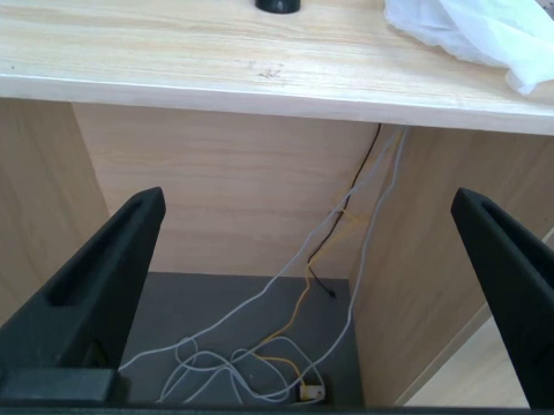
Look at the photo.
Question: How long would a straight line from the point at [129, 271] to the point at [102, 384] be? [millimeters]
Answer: Roughly 40 mm.

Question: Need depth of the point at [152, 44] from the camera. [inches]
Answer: Roughly 12.8 in.

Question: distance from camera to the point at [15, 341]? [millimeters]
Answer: Roughly 70 mm.

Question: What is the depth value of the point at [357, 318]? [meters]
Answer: Roughly 1.121 m.

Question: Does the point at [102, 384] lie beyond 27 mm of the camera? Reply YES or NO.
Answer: YES.

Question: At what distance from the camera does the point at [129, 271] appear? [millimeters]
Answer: Roughly 100 mm.

